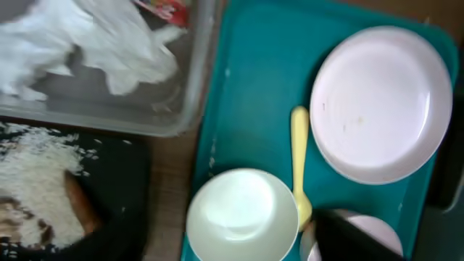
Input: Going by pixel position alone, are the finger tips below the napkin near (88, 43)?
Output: yes
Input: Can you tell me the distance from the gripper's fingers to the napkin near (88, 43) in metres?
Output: 0.237 m
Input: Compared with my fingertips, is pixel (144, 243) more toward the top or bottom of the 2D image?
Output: bottom
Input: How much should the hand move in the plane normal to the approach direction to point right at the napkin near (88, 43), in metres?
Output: 0.146 m to the left, 0.048 m up
